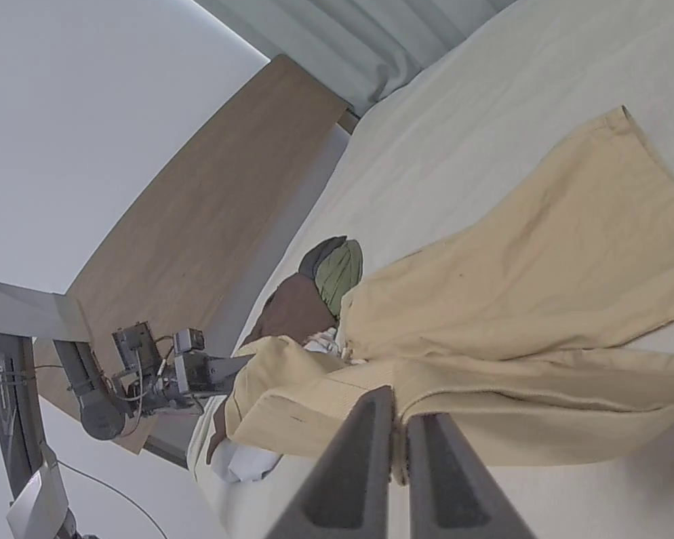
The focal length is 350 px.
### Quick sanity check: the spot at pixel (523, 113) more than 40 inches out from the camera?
no

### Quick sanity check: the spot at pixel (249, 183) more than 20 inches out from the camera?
yes

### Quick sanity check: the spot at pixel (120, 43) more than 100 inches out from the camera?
no

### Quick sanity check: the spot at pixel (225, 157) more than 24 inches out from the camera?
yes

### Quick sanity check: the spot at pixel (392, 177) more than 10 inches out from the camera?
yes

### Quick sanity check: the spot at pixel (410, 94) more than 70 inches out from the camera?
no

